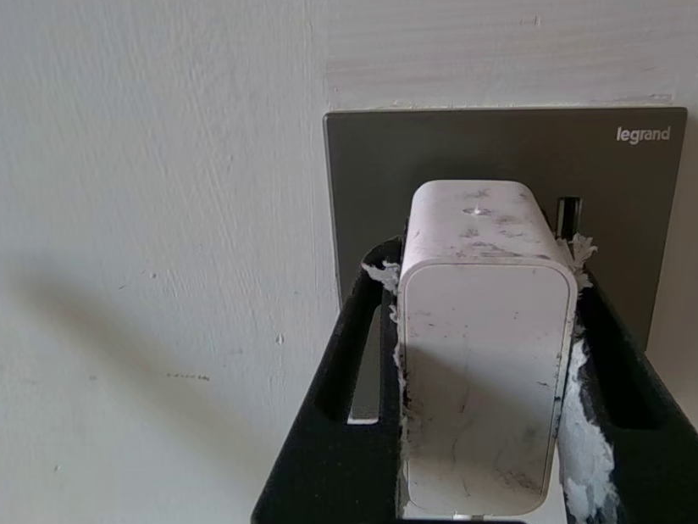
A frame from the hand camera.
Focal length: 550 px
What's the difference between how far point [220, 281] is and how far point [450, 444] is from the camera?
0.073 metres
Looking at this photo, what's the depth of point [490, 68]?
0.145 metres
Does the gap between the lens and point [115, 260] exceed 0.09 metres?
Yes
